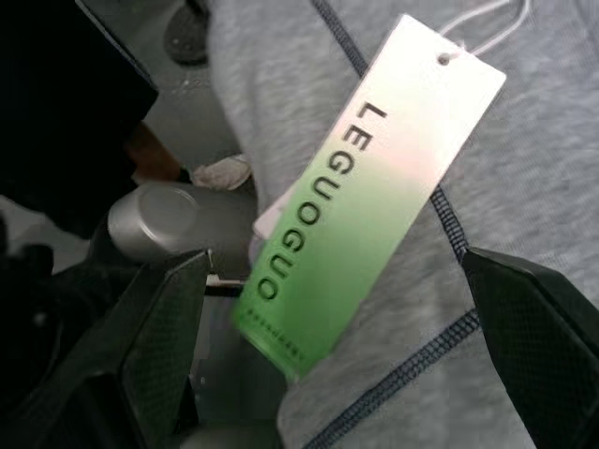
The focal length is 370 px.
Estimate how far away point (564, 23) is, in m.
0.137
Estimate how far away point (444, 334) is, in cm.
12.4
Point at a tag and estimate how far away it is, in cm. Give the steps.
Location: (418, 103)
Endpoints: (258, 348), (454, 44)
Span in the image = √((454 − 258)² + (348 − 44)²) = 362 px
Actual span ≈ 14.0 cm
Distance = focal length × actual span ÷ span in the image = 370 × 14.0 ÷ 362 = 14.3 cm
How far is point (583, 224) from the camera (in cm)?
11.7
